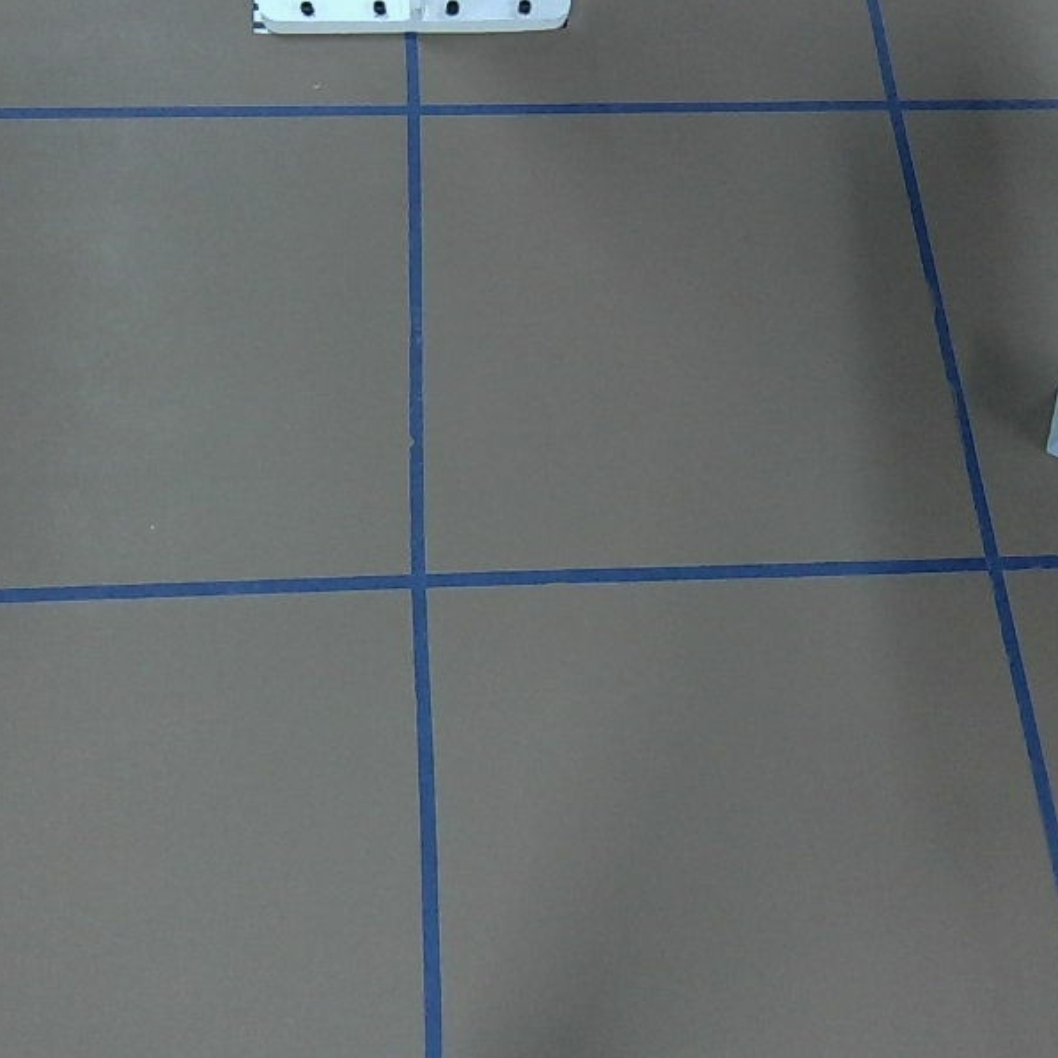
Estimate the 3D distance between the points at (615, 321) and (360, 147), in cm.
25.1
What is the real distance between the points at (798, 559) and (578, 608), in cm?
15.9
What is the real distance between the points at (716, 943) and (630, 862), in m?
0.070
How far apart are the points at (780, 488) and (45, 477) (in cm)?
51.8
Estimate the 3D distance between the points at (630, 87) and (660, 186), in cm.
10.3
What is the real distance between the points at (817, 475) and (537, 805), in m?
0.307
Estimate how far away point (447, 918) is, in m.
0.747
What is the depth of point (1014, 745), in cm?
80.9
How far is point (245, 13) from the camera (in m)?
1.025
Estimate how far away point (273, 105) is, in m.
0.997
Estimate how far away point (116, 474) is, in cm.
85.4
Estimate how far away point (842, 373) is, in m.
0.918
